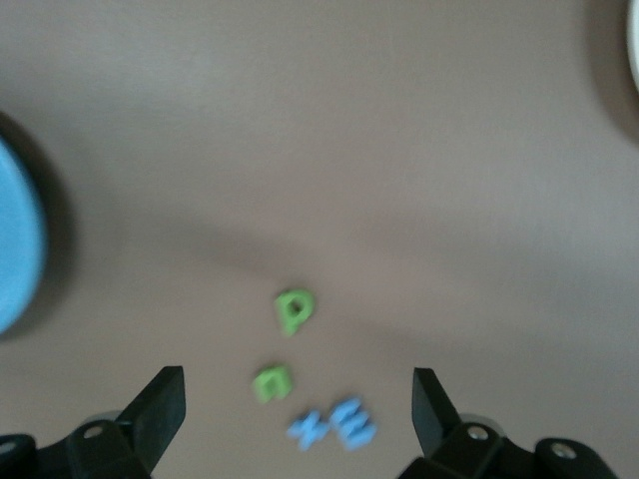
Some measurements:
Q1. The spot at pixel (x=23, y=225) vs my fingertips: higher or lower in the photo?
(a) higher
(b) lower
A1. (a) higher

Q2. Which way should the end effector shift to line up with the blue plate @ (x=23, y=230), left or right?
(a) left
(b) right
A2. (a) left

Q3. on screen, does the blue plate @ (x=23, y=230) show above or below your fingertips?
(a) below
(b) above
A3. (b) above

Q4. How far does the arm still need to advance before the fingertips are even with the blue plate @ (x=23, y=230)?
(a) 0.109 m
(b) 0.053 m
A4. (a) 0.109 m

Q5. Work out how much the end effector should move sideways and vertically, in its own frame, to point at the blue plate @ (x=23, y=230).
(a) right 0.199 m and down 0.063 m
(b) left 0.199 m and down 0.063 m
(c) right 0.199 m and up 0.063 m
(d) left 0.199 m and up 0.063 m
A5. (d) left 0.199 m and up 0.063 m

